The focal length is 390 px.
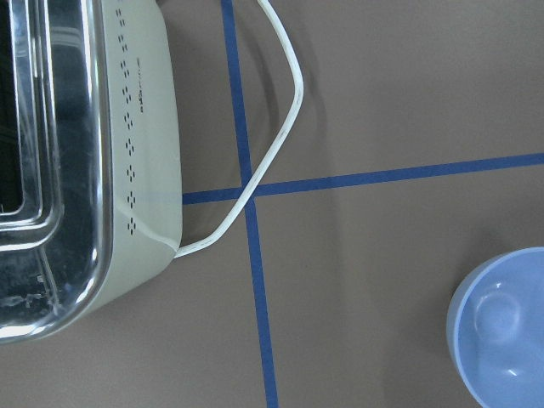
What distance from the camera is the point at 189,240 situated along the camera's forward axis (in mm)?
345

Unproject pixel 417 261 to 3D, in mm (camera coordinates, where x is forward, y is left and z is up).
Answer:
(349, -129, -49)

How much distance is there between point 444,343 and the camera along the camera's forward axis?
34.9 cm

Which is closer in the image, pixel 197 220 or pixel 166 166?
pixel 166 166

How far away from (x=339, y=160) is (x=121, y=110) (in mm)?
206

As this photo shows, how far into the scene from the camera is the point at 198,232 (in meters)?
0.345

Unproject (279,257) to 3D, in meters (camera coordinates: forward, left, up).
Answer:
(0.346, -0.006, -0.046)

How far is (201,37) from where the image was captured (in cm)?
35.0

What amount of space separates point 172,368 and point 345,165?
0.764ft

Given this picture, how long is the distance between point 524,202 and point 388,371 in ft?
0.636

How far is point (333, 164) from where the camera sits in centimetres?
35.0

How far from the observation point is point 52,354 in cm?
34.0

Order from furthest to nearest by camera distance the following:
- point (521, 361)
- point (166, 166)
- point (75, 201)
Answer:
1. point (521, 361)
2. point (166, 166)
3. point (75, 201)

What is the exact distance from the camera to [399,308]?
0.348 m

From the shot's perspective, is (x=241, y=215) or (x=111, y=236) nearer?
(x=111, y=236)

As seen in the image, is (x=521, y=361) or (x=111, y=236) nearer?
(x=111, y=236)

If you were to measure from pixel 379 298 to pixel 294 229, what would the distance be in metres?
0.097

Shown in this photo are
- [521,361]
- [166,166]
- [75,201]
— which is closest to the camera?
[75,201]

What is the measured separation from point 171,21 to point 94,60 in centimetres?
20.5

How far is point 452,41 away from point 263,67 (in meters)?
0.172

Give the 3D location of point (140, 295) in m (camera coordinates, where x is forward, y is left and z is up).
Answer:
(0.343, 0.114, -0.078)

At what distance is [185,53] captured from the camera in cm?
34.9

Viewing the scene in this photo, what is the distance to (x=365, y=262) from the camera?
348 mm
